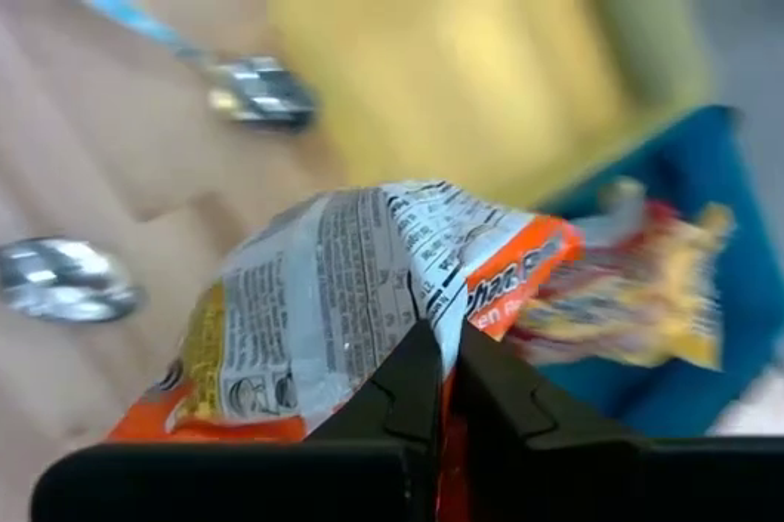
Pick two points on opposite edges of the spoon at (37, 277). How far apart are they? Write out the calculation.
Real size: about 3.8 cm
Edge pixels: (35, 316), (41, 238)
Apparent size = sqrt((41 - 35)^2 + (316 - 238)^2) = 78 px
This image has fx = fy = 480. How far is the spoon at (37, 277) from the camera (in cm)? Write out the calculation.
Distance = focal length * real size / apparent size = 480 * 3.8 / 78 = 23.4 cm
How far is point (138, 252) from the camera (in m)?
0.248
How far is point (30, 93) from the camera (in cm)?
23.1
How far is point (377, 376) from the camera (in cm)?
7.8
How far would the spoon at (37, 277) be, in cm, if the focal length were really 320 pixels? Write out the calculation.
Distance = focal length * real size / apparent size = 320 * 3.8 / 78 = 15.6 cm
